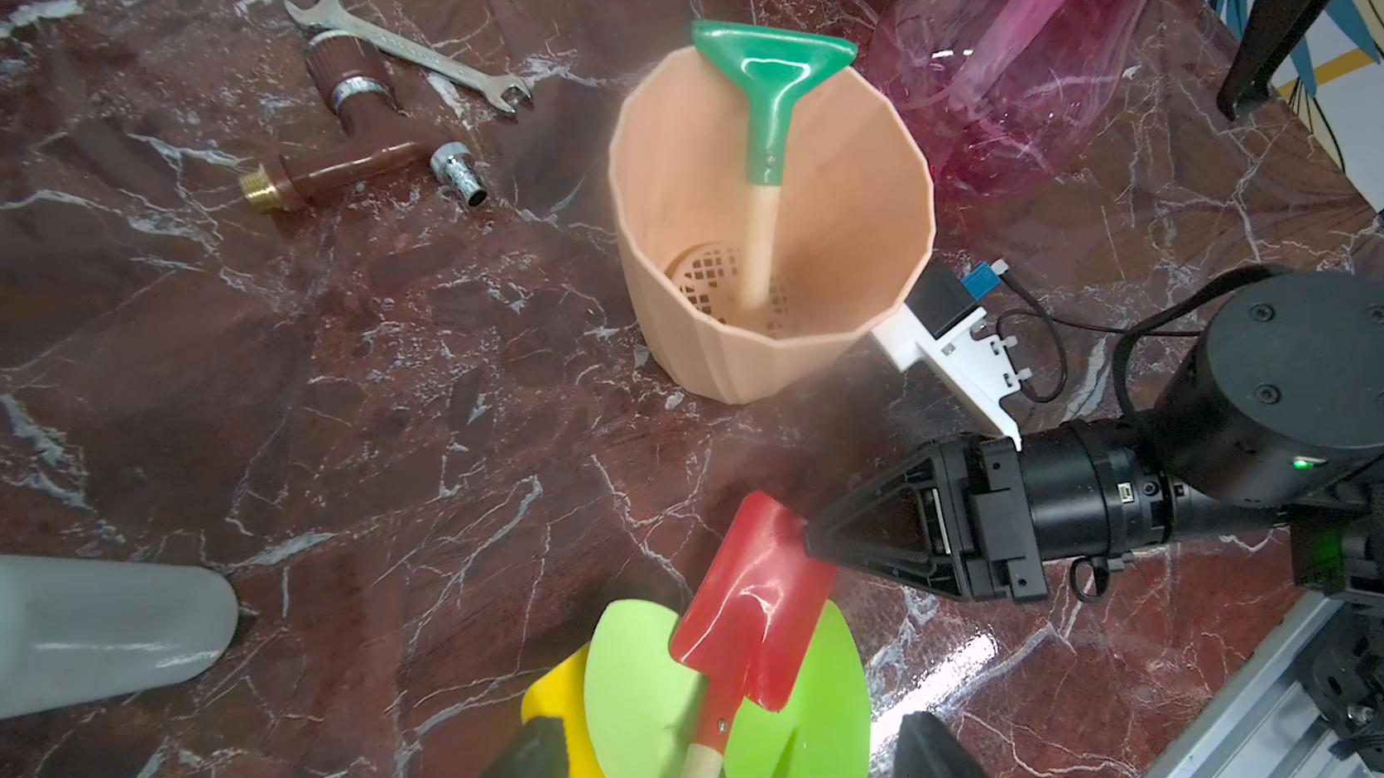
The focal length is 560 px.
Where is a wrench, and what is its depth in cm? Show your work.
Position in the image: (324, 15)
Edges: (311, 6), (504, 95)
Apparent size = sqrt((504 - 311)^2 + (95 - 6)^2) = 213 px
Real size: about 12.4 cm
Depth = focal length * real size / apparent size = 560 * 12.4 / 213 = 32.6 cm
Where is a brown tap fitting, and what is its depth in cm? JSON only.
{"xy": [391, 142], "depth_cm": 30.9}
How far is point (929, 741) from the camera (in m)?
0.084
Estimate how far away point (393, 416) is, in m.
0.294
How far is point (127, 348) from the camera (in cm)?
27.8
